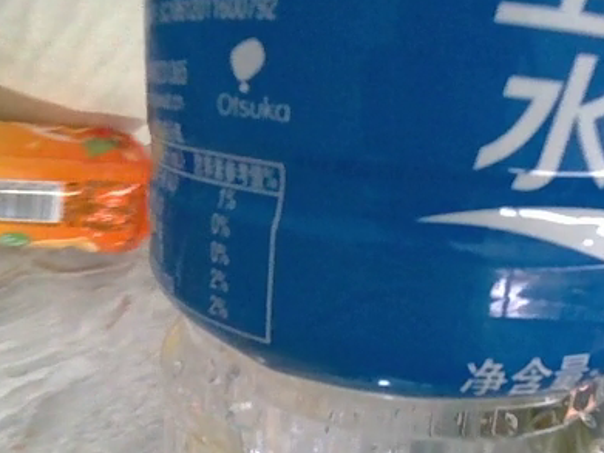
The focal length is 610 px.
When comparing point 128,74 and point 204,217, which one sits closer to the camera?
point 204,217

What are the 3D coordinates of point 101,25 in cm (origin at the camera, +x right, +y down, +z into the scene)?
(-7.7, -7.8, 25.2)

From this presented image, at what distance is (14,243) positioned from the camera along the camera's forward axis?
294 mm

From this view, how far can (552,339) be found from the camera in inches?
2.30

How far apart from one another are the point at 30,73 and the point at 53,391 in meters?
0.15

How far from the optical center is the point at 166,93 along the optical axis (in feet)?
0.23

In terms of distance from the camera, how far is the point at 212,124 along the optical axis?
0.06 metres

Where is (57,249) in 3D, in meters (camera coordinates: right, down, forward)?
(-0.130, 0.013, 0.337)

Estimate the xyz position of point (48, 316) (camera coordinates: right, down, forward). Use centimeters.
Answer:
(-13.0, 4.7, 32.3)

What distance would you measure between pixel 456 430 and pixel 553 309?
0.02 meters

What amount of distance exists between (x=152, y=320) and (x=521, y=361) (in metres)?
0.32

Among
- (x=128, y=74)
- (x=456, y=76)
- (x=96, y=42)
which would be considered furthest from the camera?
(x=128, y=74)

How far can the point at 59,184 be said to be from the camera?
0.945 ft

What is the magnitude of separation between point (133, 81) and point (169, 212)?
23.6cm

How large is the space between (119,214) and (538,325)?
274 mm

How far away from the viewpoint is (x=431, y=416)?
2.64 inches

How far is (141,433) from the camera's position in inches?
12.91

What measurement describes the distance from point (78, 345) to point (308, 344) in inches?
11.59

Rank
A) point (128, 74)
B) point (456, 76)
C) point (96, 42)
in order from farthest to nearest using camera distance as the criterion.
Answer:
point (128, 74) > point (96, 42) > point (456, 76)

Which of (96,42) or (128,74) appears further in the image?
(128,74)

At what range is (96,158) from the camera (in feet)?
0.99

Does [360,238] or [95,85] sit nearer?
[360,238]

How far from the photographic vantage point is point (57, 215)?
11.44 inches
